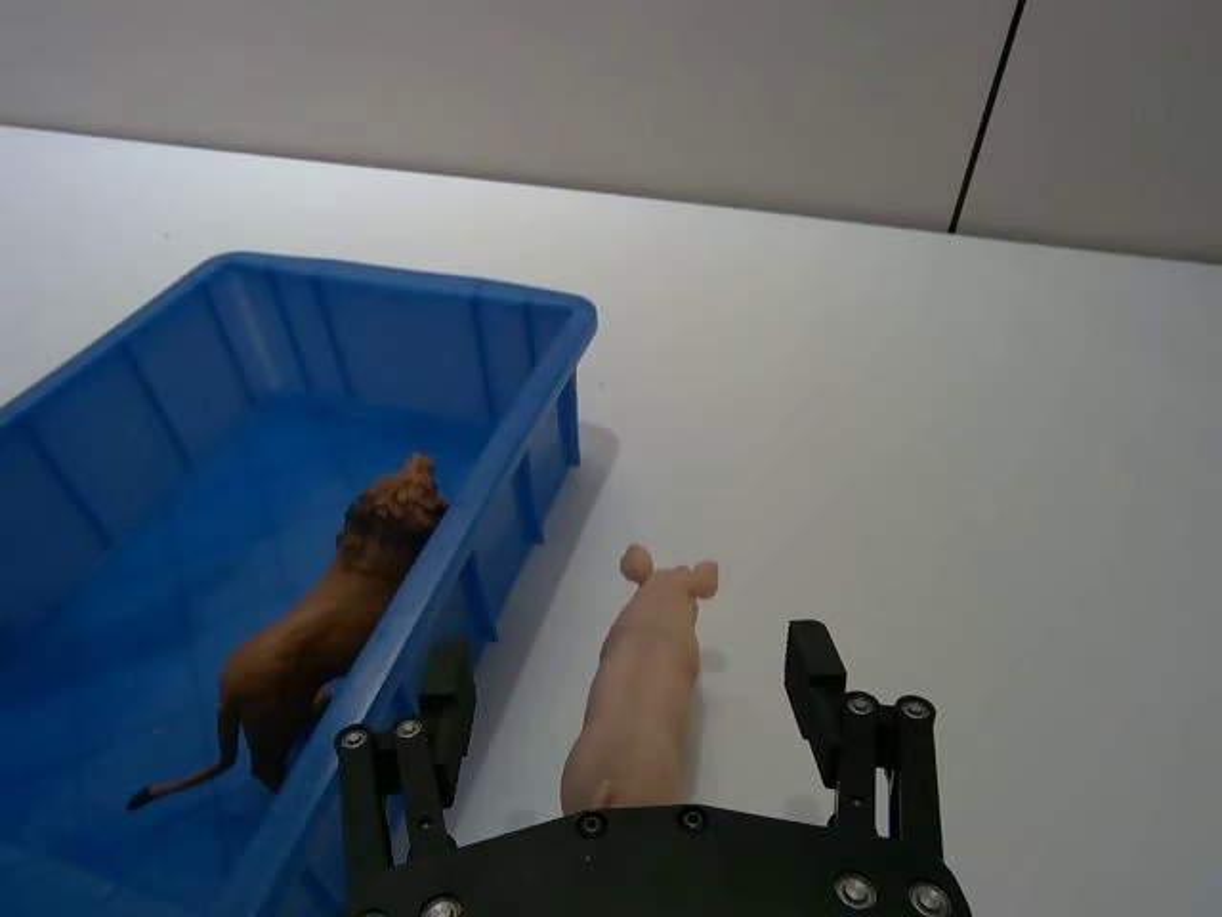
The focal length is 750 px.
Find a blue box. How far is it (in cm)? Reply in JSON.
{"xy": [182, 402], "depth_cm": 31.5}
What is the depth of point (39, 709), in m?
0.24
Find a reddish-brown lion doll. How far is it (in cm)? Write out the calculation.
Location: (340, 616)
Edge pixels: (218, 774), (432, 463)
Span in pixels = √((432 − 218)² + (774 − 463)²) = 378 px
Real span ≈ 10.6 cm
Depth = focal length × real span ÷ span in pixels = 750 × 10.6 ÷ 378 = 21.0 cm
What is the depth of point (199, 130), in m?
0.61
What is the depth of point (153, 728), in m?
0.24
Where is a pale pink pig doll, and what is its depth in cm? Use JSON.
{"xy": [648, 660], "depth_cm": 20.4}
